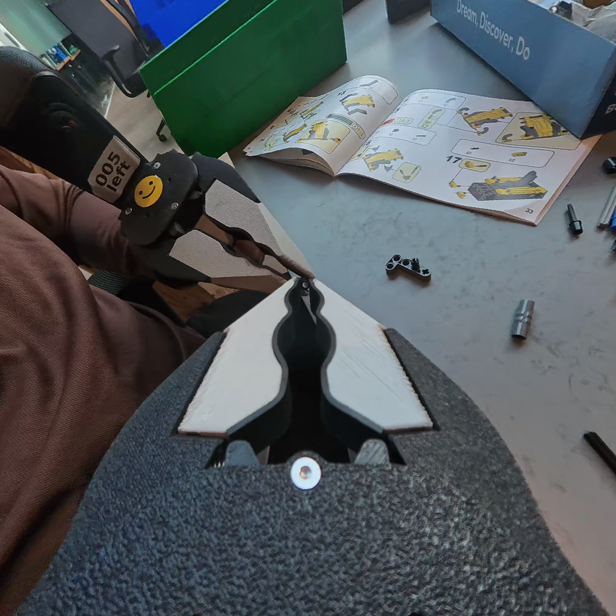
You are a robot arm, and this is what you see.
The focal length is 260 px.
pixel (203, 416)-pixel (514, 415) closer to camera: Pixel (203, 416)
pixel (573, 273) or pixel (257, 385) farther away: Pixel (573, 273)
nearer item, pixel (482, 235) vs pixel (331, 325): Pixel (331, 325)
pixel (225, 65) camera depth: 325 millimetres
